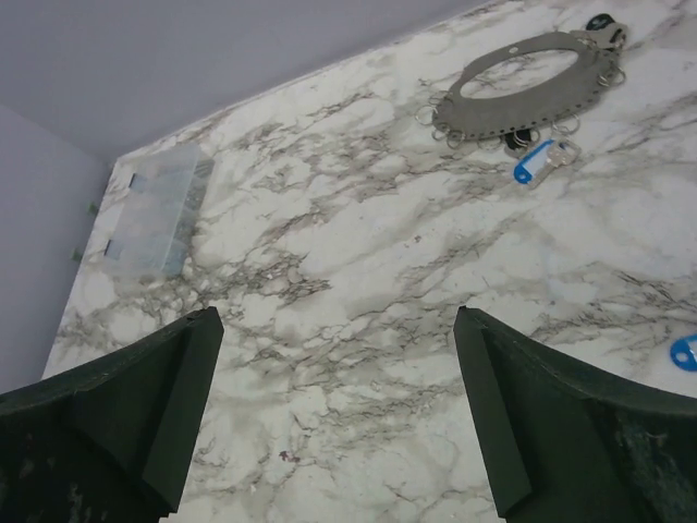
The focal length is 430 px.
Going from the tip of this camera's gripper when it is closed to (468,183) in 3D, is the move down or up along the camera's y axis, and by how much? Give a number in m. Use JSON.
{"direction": "up", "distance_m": 0.098}

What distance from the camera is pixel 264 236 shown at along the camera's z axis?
0.533 m

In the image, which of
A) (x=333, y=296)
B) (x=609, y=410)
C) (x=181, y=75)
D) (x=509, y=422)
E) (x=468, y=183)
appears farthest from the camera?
(x=181, y=75)

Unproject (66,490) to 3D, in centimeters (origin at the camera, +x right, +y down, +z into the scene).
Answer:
(-4.9, 3.9, 7.2)

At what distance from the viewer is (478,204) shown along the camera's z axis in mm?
399

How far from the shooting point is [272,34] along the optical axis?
57.0 centimetres

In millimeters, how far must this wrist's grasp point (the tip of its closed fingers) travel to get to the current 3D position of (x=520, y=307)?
243

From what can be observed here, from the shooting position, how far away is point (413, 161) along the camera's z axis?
457 mm

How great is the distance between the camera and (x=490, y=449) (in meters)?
0.117

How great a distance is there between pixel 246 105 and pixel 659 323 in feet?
2.003

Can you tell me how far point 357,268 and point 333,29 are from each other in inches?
13.15

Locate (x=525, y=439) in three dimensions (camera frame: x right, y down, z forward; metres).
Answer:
(0.038, 0.038, 0.092)

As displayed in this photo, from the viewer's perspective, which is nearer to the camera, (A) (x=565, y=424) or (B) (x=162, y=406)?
(A) (x=565, y=424)

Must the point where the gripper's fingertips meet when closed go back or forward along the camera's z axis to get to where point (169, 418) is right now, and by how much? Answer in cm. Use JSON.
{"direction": "back", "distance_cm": 3.9}

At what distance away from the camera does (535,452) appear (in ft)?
0.286

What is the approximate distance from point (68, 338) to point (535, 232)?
0.713m

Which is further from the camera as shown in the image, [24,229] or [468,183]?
[24,229]

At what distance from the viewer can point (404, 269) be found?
414mm

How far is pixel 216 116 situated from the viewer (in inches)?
27.88

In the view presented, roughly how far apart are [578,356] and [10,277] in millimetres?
851

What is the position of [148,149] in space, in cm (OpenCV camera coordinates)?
(-37.8, -21.4, 78.9)

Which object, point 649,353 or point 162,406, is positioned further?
point 649,353

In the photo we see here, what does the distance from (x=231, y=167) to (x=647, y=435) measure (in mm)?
634

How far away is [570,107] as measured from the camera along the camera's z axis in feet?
1.257

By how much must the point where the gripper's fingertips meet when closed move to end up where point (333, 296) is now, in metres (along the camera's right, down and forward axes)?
(-0.013, 0.014, 0.296)

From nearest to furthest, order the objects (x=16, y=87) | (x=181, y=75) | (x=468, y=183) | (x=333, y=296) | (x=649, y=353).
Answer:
(x=649, y=353) → (x=468, y=183) → (x=333, y=296) → (x=181, y=75) → (x=16, y=87)

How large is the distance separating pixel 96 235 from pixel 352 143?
21.05 inches
